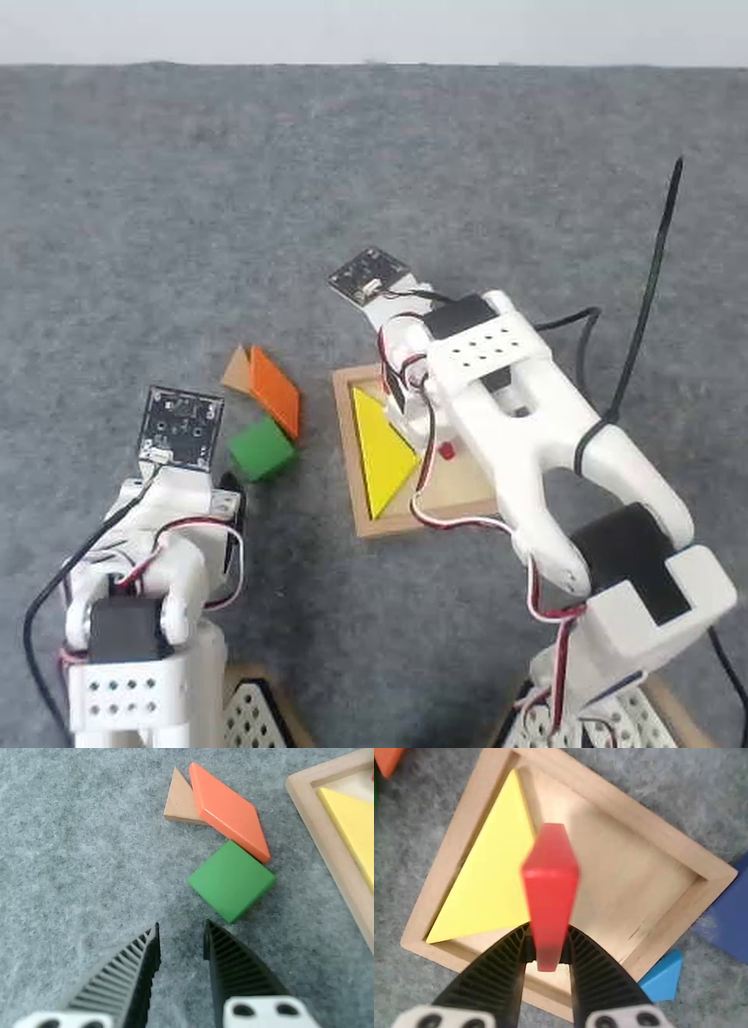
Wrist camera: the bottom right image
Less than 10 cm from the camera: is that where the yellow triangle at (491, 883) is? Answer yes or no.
No.
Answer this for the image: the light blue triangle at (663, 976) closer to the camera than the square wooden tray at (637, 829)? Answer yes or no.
No.
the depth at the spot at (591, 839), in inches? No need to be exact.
5
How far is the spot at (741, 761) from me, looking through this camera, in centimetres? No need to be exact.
12
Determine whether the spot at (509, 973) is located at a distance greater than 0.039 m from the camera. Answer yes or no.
Yes.
